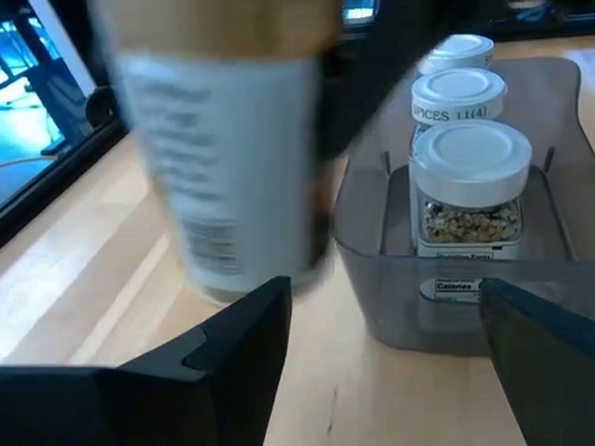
in this photo, which way does the white lid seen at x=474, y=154 have to slide to end up at the tan-lidded jar seen at x=215, y=66: right or left? -> Left.
Does the tan-lidded jar seen at x=215, y=66 appear to the left or to the right of the white-lidded jar seen at x=465, y=50 in the frame? -> Left.
To bring the white-lidded jar seen at x=465, y=50 over to the white lid, does the robot need to move it down or up in the image? -> Down.
Would the white lid turn out narrow enough for fingers spreading to 2.5 inches? Return a boolean. -> True
When the tan-lidded jar seen at x=215, y=66 is the comparison point, does the white lid sit farther from the camera or closer to it? -> Farther.
